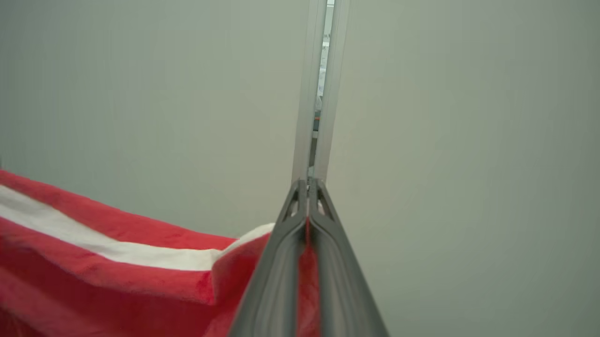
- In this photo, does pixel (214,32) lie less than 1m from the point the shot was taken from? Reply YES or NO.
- YES
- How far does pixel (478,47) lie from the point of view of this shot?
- 0.444m
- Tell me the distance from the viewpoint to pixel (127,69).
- 0.537m
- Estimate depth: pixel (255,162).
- 0.531m
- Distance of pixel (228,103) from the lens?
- 0.516m
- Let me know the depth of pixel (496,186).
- 0.480m
